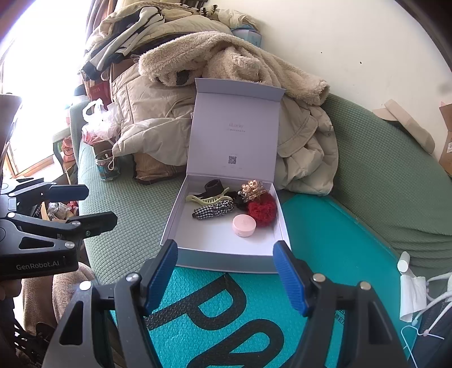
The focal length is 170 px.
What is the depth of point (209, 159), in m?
0.427
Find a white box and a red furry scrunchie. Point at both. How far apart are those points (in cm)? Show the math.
White box: at (236, 117), depth ≈ 41.3 cm
Red furry scrunchie: at (262, 210), depth ≈ 36.1 cm
Difference across the image ≈ 23.8 cm
Depth difference = 41.3 − 36.1 = 5.2 cm
Straight-line distance = √(difference across the image² + depth difference²) = √(23.8² + 5.2²) = 24.4 cm
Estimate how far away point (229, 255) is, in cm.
26.4
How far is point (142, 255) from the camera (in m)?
0.302
